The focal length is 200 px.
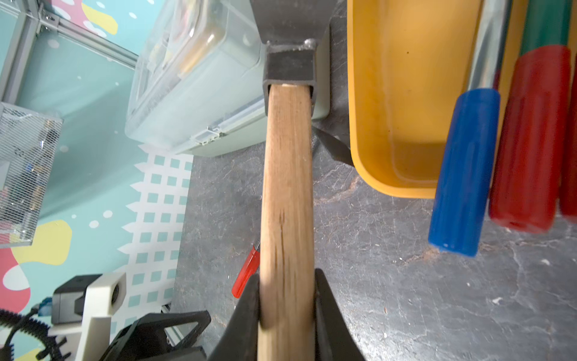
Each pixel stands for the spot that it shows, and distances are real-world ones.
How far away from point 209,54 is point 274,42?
14.2 cm

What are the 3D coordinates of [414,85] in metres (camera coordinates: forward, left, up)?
(0.249, -0.162, 0.102)

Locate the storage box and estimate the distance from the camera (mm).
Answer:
(405,109), 251 mm

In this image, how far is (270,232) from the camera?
0.08 meters

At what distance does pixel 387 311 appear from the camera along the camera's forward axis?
0.775ft

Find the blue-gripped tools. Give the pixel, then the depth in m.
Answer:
(462, 171), 0.136 m

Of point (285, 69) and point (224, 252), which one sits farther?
point (224, 252)

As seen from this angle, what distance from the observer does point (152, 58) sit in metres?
0.33

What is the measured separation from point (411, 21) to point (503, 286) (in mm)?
293

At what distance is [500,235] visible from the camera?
0.18 metres

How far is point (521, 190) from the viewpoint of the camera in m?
0.12

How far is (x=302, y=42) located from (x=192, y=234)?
2.070 feet

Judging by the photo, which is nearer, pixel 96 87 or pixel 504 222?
pixel 504 222

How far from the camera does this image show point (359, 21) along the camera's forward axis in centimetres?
25.2

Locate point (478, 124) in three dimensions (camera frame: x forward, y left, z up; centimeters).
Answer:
(14.0, -13.6, 3.2)

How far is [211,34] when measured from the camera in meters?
0.20

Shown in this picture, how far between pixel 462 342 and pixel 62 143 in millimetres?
851

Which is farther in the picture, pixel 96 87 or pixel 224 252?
pixel 96 87

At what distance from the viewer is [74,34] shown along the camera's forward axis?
537 millimetres
